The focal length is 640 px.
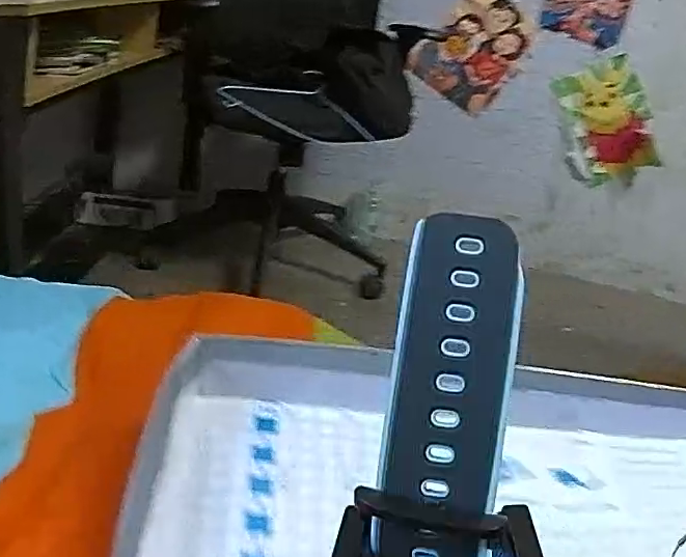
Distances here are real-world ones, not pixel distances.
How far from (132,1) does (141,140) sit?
0.984 metres

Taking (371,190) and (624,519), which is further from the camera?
(371,190)

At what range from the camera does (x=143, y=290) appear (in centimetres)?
156.0

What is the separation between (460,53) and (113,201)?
109.6 centimetres

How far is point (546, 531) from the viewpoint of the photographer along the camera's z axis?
0.252 m

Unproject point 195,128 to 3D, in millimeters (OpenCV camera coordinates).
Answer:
(-456, -463, 1888)

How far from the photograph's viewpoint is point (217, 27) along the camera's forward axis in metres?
1.451

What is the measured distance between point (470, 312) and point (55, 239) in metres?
1.747

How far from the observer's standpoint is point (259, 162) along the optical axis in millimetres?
1952

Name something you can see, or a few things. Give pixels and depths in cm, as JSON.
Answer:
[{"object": "smartwatch", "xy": [446, 429], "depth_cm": 10.1}]

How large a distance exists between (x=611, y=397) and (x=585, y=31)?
172.5 centimetres

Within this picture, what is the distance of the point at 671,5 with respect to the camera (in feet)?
5.379

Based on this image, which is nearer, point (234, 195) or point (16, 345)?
point (16, 345)

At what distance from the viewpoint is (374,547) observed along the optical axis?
10.2cm

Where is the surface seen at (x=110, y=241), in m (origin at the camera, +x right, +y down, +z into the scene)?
(-0.659, -0.117, 1.725)

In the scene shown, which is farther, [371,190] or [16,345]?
[371,190]

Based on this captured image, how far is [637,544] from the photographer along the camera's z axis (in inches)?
9.85

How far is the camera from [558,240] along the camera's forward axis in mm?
2002
